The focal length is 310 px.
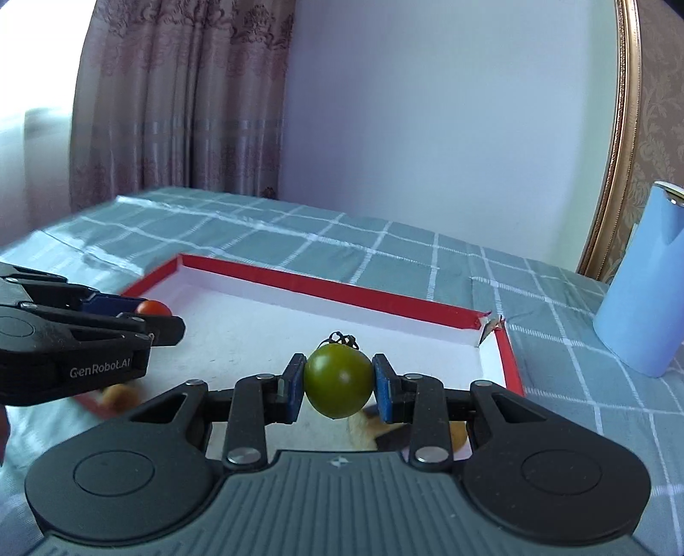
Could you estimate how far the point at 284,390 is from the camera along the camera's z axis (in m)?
0.096

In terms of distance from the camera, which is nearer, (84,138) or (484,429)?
(484,429)

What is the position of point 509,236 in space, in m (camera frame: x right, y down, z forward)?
(0.559, -0.157, 0.929)

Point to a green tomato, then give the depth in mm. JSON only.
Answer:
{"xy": [338, 381], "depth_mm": 121}

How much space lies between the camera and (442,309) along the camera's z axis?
273 mm

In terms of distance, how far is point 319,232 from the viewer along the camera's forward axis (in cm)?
49.7

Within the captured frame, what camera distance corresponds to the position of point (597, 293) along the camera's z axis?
0.446 m

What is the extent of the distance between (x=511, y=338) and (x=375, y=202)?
3.037 ft

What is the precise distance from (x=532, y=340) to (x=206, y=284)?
0.352 meters

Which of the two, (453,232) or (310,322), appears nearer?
(310,322)

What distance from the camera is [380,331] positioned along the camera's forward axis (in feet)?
0.923

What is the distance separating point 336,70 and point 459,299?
1.073 m

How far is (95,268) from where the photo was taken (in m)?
0.319

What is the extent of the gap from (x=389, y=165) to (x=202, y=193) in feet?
2.222

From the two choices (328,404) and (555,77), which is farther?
(555,77)

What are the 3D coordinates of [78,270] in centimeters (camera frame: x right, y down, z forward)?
(-33.1, -1.9, 30.9)

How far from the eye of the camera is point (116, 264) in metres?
0.334

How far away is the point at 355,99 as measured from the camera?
1035 mm
